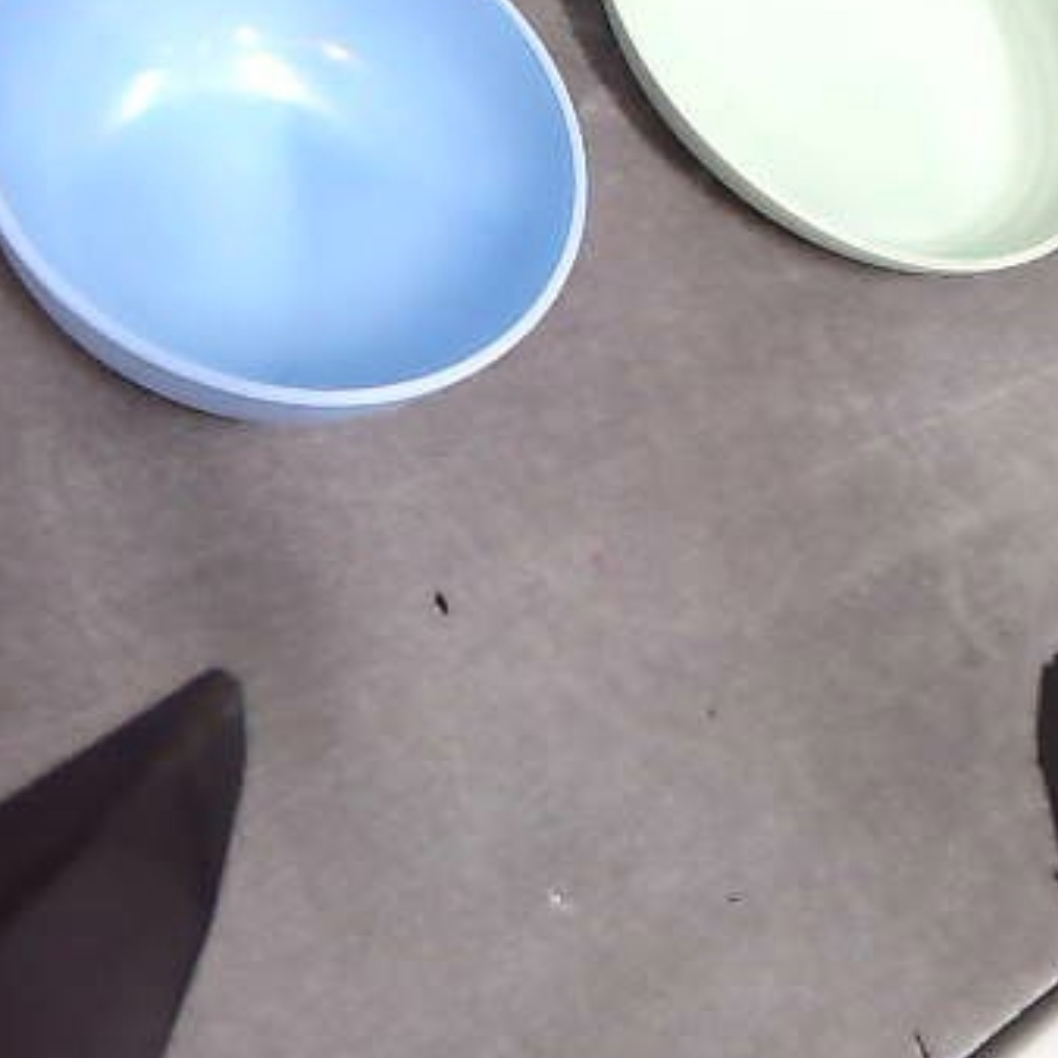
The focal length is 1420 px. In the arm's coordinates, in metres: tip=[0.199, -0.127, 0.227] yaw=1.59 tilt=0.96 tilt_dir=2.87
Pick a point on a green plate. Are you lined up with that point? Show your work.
Green plate: at (849, 14)
Where the gripper would land if it went straight down: (258, 1008)
Offset right in the picture ≈ 0.154 m
Offset up in the picture ≈ 0.317 m
Picture right, in the arm's axes = (cos(yaw), sin(yaw)) = (cos(1.59), sin(1.59)) = (-0.019, 1.000)
Picture up, in the arm's axes = (-sin(yaw), cos(yaw)) = (-1.000, -0.019)
Move = offset right × picture right + offset up × picture up = 0.154 × (-0.019, 1.000) + 0.317 × (-1.000, -0.019) = (-0.320, 0.148) m
New position = tip + move = (0.199, -0.127) + (-0.320, 0.148) = (-0.121, 0.021) m
Distance to move = √((-0.320)² + 0.148²) = 0.353 m
Lined up (within 0.02 m)? 0.353 ≥ 0.02, so no
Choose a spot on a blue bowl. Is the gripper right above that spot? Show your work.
Blue bowl: at (270, 142)
Where the gripper would land if it went straight down: (258, 1008)
Offset right in the picture ≈ -0.028 m
Offset up in the picture ≈ 0.197 m
Picture right, in the arm's axes = (cos(yaw), sin(yaw)) = (cos(1.59), sin(1.59)) = (-0.019, 1.000)
Picture up, in the arm's axes = (-sin(yaw), cos(yaw)) = (-1.000, -0.019)
Move = offset right × picture right + offset up × picture up = -0.028 × (-0.019, 1.000) + 0.197 × (-1.000, -0.019) = (-0.196, -0.032) m
New position = tip + move = (0.199, -0.127) + (-0.196, -0.032) = (0.003, -0.159) m
Distance to move = √((-0.196)² + (-0.032)²) = 0.199 m
Lined up (within 0.02 m)? 0.199 ≥ 0.02, so no
